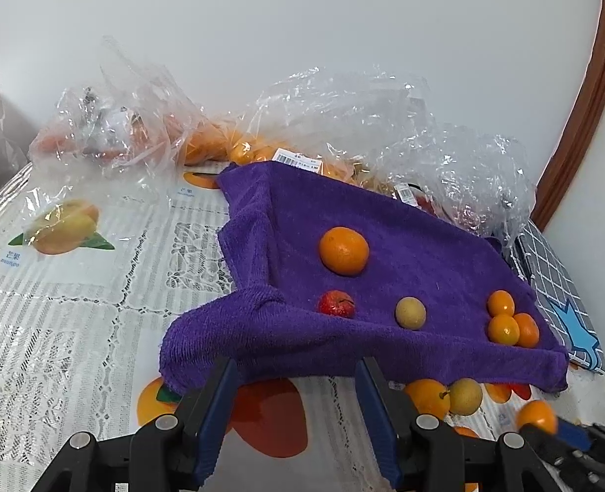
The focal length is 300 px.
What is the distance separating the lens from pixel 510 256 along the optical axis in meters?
0.40

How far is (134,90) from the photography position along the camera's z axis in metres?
0.24

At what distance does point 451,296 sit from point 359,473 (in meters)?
0.21

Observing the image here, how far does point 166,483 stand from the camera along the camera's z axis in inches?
1.80

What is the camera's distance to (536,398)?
204 millimetres

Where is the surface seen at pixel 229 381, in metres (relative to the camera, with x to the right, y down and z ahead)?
(-0.025, 0.046, 0.095)

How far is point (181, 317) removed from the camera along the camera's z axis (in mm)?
134

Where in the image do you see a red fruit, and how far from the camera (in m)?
(336, 304), 0.183 m

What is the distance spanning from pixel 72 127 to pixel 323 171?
0.27m

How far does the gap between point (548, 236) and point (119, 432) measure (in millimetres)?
872

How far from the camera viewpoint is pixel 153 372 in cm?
12.5

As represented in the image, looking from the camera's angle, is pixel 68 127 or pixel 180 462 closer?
pixel 180 462

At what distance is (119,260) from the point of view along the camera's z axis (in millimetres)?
176

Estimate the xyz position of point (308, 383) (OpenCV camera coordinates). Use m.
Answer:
(0.003, 0.075, 0.155)

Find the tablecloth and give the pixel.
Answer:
(30, 339)

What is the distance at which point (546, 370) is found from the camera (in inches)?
8.19

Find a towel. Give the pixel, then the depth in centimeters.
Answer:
[381,260], 28.2 centimeters

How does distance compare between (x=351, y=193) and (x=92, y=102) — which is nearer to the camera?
(x=92, y=102)

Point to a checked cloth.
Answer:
(558,290)

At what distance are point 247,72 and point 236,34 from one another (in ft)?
0.20

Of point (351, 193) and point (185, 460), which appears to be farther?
point (351, 193)
